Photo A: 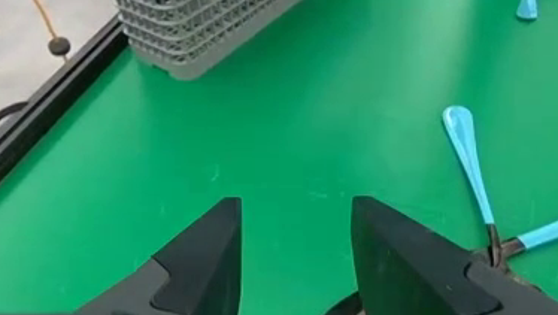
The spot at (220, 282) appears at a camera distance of 0.075 m.
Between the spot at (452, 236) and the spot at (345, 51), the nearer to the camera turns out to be the spot at (452, 236).
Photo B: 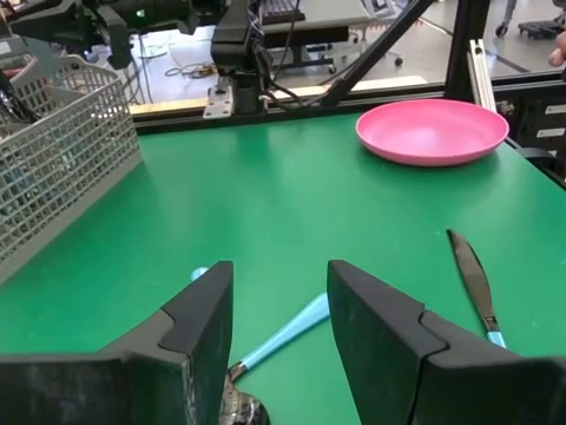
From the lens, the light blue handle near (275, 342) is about 0.302 m away.
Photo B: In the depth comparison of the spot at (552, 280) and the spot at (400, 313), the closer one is the spot at (400, 313).
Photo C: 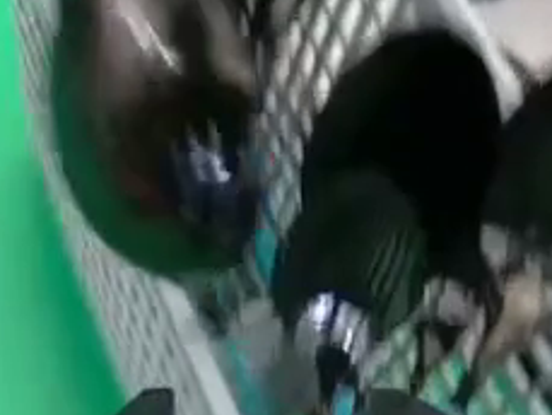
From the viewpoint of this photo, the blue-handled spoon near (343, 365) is 0.155 m away.
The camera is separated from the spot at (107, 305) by 0.270 m.
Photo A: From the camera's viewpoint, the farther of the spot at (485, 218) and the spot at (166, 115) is the spot at (166, 115).
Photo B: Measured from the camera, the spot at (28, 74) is 0.471 m away.
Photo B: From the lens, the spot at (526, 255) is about 0.368 m away.
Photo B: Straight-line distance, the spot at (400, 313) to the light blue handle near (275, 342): 0.243 m.
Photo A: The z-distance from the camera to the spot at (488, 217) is 0.304 m.
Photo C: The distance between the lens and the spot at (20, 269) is 0.308 m.
